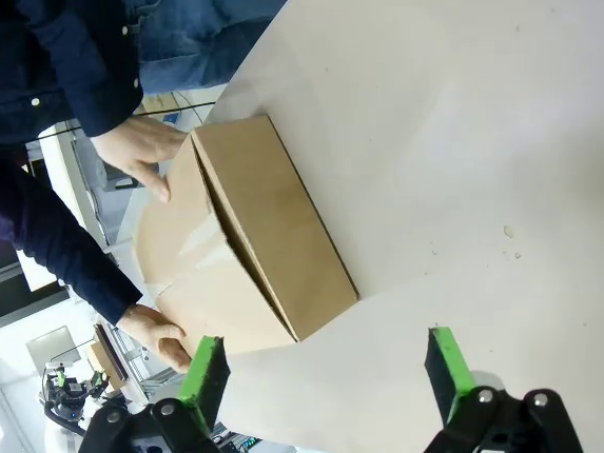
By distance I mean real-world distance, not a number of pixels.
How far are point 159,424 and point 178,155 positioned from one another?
0.36 metres

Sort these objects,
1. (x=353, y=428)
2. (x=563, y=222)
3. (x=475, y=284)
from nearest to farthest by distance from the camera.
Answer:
1. (x=563, y=222)
2. (x=475, y=284)
3. (x=353, y=428)

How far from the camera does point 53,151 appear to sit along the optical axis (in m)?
1.70

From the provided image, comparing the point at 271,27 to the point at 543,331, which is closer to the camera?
the point at 543,331

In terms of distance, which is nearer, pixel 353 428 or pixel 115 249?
pixel 353 428

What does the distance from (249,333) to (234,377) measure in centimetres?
42.7

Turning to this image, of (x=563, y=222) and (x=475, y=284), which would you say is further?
(x=475, y=284)

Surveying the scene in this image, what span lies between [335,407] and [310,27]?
523mm

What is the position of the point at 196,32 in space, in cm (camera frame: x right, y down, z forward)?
(-17.9, -32.8, 57.0)

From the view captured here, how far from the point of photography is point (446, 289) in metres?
0.35

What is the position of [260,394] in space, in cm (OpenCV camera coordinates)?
(-8.4, 33.9, 71.7)

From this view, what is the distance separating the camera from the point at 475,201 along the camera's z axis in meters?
0.30

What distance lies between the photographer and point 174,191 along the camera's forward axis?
1.483ft

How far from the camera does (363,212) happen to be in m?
0.39

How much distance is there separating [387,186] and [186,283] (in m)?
0.31

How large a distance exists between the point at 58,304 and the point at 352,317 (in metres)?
6.51

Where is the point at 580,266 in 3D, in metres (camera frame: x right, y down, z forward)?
(0.220, 0.030, 0.245)

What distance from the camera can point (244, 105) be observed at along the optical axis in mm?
471

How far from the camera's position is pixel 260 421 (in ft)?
2.55

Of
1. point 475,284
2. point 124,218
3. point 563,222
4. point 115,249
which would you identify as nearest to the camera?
point 563,222

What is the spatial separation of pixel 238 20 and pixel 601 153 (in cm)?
59.6

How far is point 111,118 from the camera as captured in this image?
1.352 feet

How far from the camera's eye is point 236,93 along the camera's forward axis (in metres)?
0.47
